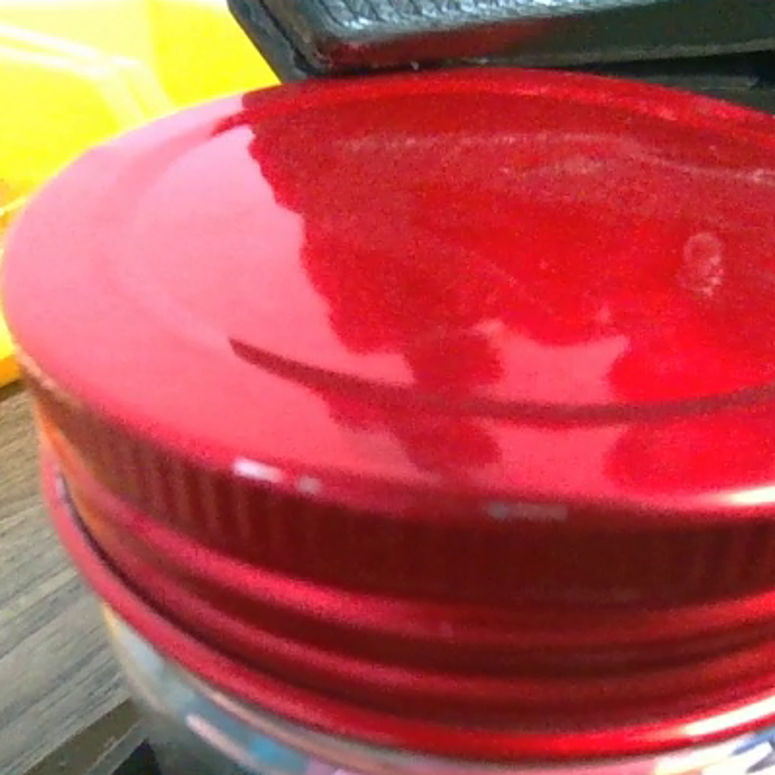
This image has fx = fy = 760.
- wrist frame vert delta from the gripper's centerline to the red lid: up 53mm
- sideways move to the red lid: right 1mm
